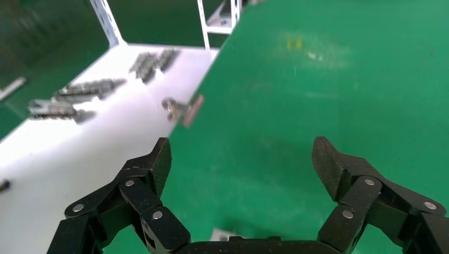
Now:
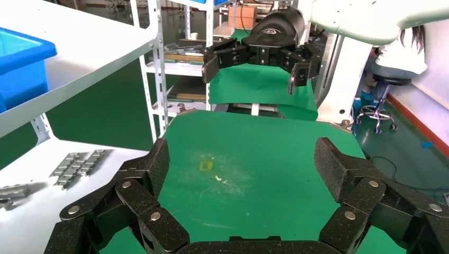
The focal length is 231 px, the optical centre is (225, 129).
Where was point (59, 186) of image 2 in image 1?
[139, 80]
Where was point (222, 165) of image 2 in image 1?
[313, 44]
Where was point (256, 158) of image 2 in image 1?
[355, 33]
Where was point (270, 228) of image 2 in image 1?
[390, 99]
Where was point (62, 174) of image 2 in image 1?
[138, 70]
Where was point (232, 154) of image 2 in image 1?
[323, 32]
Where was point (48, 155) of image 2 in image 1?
[122, 56]
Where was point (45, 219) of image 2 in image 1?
[135, 106]
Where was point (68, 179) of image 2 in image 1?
[145, 74]
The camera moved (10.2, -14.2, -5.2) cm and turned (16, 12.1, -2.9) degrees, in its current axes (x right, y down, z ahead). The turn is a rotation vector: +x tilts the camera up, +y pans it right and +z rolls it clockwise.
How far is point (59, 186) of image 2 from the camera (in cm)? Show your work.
Match in image 1: (139, 80)
Lens distortion: small
With the camera's turn undone = (139, 80) rotated by (-16, -12.1, 2.9) degrees = (82, 138)
Shift in y = 138 - 186 = -48 px
Pixels from centre = 138 - 129 = 9 px
Depth = (focal length * move down - pixels from centre * move ahead) / shift = (231 * (-14.2) - 9 * (-5.2)) / (-48) = (-3280.2 - (-46.8)) / (-48) = -3233.4 / (-48) = 67.4 cm
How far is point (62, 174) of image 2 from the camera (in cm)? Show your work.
Match in image 1: (138, 70)
Lens distortion: small
With the camera's turn undone = (138, 70) rotated by (-16, -12.1, 2.9) degrees = (83, 127)
Shift in y = 127 - 174 = -47 px
Pixels from centre = 127 - 129 = -2 px
Depth = (focal length * move down - pixels from centre * move ahead) / shift = (231 * (-14.2) - (-2) * (-5.2)) / (-47) = (-3280.2 - 10.4) / (-47) = -3290.6 / (-47) = 70.0 cm
